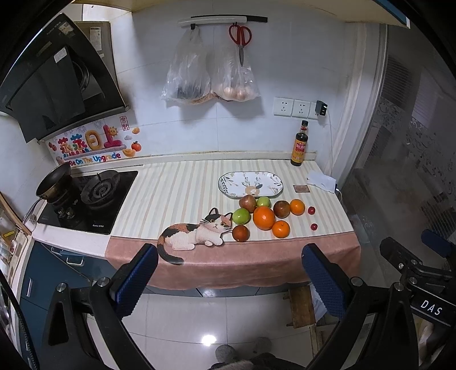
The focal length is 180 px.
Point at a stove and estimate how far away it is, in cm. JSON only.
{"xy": [89, 206], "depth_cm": 64.8}
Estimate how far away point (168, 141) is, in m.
0.809
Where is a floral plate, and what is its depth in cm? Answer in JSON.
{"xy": [233, 184], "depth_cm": 75.0}
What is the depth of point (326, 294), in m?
0.073
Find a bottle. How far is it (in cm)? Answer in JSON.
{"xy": [301, 139], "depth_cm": 75.2}
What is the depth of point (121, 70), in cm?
50.3
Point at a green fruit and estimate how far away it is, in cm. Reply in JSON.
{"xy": [241, 216], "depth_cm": 59.0}
